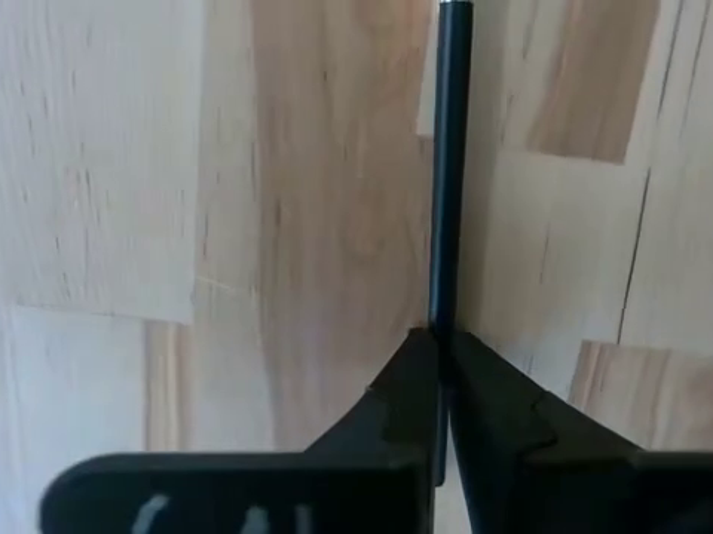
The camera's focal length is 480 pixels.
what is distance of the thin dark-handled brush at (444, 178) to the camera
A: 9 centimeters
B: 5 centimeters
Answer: A
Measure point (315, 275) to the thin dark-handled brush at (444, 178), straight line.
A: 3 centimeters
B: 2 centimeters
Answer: A
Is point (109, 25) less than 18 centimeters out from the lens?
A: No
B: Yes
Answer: B
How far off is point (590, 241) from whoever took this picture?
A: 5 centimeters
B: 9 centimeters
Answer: B
